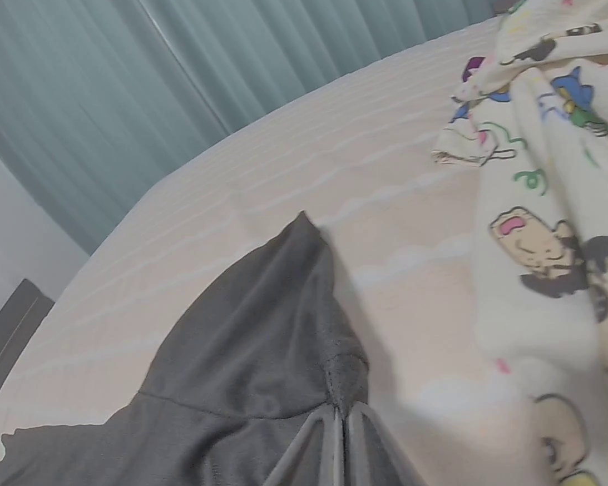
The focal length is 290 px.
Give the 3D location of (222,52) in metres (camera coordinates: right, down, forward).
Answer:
(-0.380, -0.854, 1.161)

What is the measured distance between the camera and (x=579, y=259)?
81 millimetres

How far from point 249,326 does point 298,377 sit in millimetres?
48

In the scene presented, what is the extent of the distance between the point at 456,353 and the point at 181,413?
13.5cm

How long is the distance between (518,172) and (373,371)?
0.406 ft

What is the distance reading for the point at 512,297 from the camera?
0.279 feet

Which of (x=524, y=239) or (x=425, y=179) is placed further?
(x=425, y=179)

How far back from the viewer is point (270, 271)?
169 mm

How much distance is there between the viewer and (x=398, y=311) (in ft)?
0.434

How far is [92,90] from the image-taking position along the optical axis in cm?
133.2

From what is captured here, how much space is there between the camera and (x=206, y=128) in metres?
1.426

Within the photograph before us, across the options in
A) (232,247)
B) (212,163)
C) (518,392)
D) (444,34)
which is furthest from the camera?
(444,34)

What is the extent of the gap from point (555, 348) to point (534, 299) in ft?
0.061

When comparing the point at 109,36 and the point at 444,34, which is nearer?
the point at 444,34

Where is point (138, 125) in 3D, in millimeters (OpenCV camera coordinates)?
(-939, -658, 1466)

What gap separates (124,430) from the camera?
141mm

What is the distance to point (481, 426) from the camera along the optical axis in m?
0.077

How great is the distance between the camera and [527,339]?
0.074 m

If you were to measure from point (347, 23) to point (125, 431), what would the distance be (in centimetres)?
139.9

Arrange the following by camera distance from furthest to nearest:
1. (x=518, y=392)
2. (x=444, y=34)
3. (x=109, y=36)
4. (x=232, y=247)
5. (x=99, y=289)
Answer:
(x=109, y=36), (x=444, y=34), (x=99, y=289), (x=232, y=247), (x=518, y=392)

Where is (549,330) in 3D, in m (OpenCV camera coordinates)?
(0.077, 0.027, 0.069)

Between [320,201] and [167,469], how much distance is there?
0.223m

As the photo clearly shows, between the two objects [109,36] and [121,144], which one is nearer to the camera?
[109,36]
